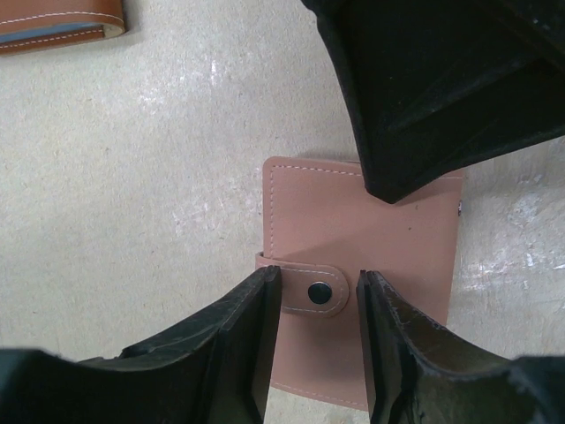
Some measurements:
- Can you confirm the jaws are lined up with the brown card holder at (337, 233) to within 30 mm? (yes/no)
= yes
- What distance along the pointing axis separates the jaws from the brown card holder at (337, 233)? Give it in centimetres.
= 1.5
